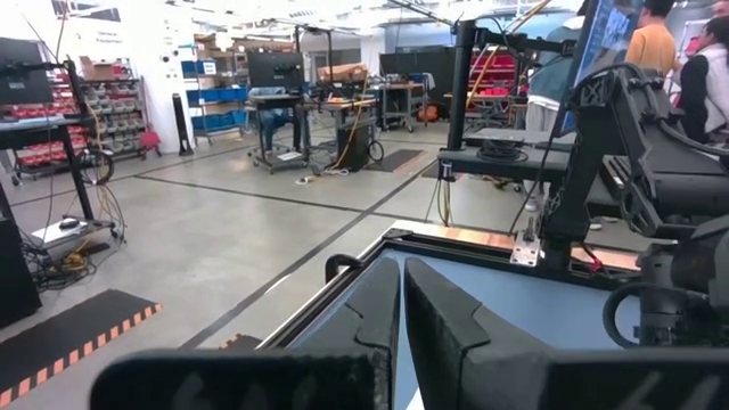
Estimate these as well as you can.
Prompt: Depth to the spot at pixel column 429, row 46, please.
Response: 22.5 ft.

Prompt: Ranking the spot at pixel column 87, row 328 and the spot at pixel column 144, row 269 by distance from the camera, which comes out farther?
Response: The spot at pixel column 144, row 269.

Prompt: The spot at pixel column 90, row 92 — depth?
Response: 19.6 ft.

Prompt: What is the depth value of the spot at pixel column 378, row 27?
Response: 21.9 ft.

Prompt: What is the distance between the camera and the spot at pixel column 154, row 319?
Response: 7.4 ft.

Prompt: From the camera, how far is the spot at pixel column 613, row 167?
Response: 3.8 ft.

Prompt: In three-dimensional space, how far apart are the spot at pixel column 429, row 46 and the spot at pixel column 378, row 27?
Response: 3.3 ft.

